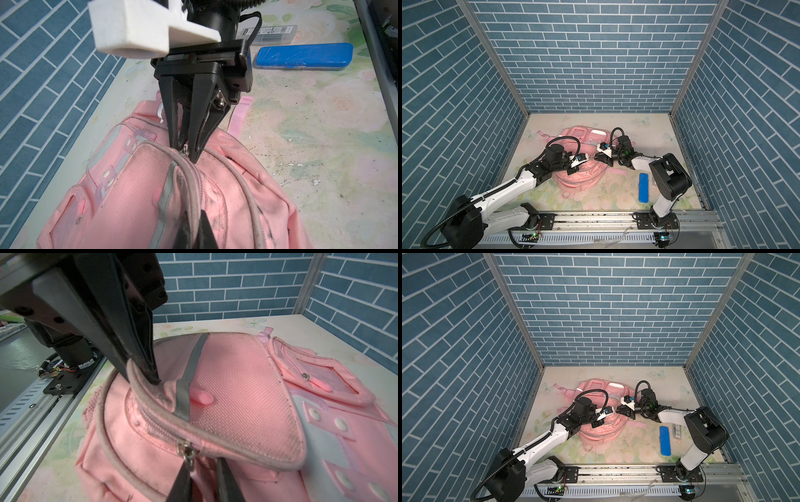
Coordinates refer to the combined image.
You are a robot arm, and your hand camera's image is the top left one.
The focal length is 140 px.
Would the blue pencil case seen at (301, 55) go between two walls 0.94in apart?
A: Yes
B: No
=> B
